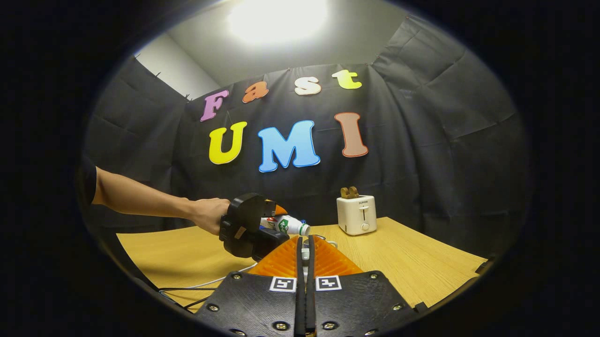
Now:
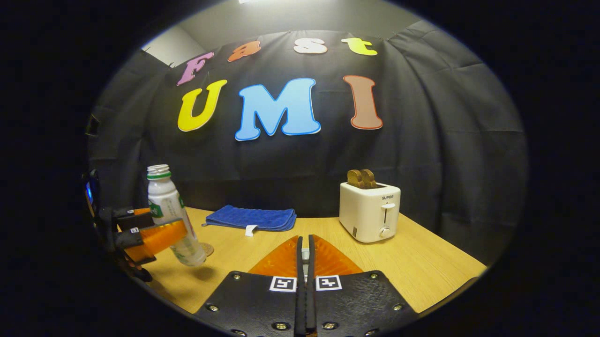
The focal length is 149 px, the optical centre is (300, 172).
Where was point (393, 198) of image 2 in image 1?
[368, 202]
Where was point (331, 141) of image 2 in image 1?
[329, 167]
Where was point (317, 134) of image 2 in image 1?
[318, 164]
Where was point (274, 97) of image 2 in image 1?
[285, 138]
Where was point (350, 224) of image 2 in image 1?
[343, 224]
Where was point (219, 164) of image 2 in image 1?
[247, 189]
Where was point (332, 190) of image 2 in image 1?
[332, 204]
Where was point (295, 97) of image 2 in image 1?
[300, 137]
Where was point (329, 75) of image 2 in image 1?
[324, 114]
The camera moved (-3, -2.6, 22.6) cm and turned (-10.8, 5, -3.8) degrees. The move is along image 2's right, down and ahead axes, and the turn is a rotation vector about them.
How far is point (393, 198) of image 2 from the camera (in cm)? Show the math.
Match in image 1: (368, 202)
Lens distortion: too large to triangulate
Estimated depth ≈ 30.9 cm
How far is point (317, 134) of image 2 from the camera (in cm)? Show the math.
Match in image 1: (318, 164)
Lens distortion: too large to triangulate
Estimated depth ≈ 55.5 cm
